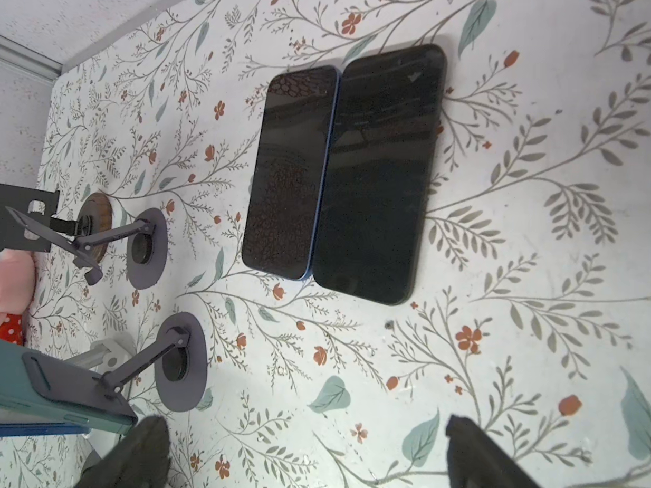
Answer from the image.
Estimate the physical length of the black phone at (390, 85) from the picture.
Around 0.146 m, longest side.
